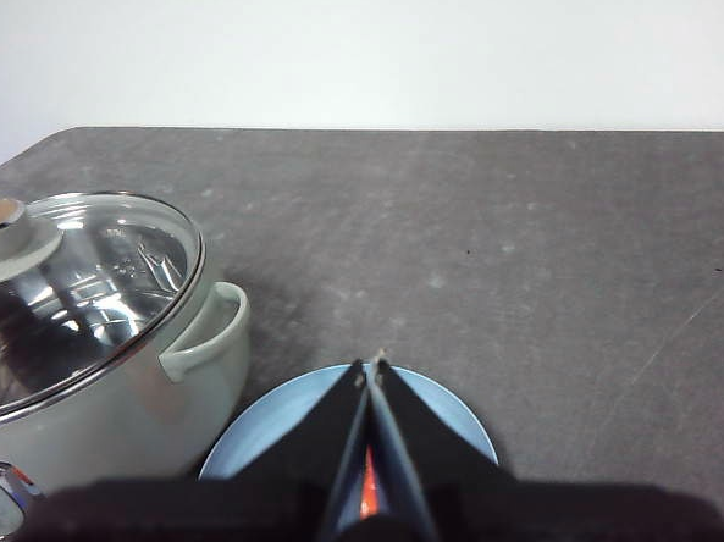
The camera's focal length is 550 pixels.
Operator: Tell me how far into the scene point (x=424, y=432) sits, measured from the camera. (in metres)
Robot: 0.092
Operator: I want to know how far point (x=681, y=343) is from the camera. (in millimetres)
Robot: 434
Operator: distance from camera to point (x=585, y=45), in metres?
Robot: 0.674
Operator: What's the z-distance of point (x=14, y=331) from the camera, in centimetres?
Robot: 43.4
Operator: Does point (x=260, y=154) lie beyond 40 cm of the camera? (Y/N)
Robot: Y
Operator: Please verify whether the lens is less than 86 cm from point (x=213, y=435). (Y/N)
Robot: Y
